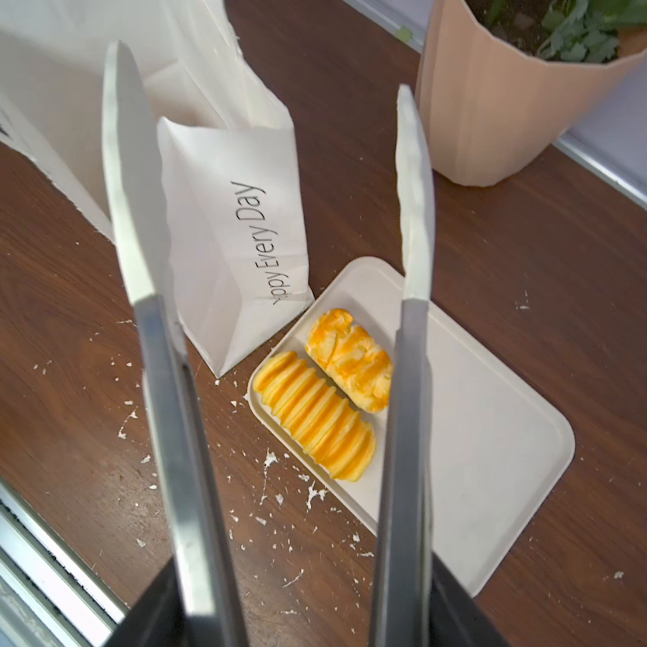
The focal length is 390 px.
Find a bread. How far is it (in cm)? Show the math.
Position in the image: (316, 414)
Edge pixels: (265, 365), (366, 466)
Apparent span = √((366 − 265)² + (466 − 365)²) = 143 px
True span ≈ 13.9 cm
Distance from the camera = focal length × true span ÷ apparent span = 390 × 13.9 ÷ 143 = 37.9 cm
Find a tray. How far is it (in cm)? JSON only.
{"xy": [502, 440], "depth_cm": 44.4}
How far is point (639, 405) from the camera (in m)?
0.448
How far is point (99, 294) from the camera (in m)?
0.485
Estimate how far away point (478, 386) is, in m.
0.460
